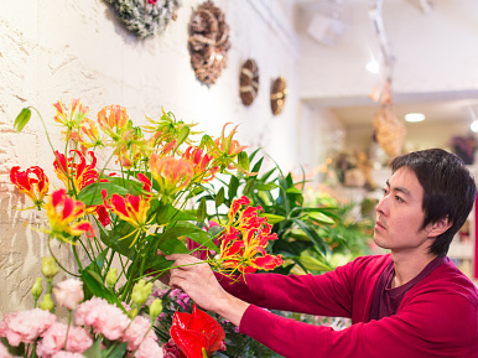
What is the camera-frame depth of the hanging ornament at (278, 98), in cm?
326.4
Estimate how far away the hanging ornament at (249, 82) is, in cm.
269.5
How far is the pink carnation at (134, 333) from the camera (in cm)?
85.9
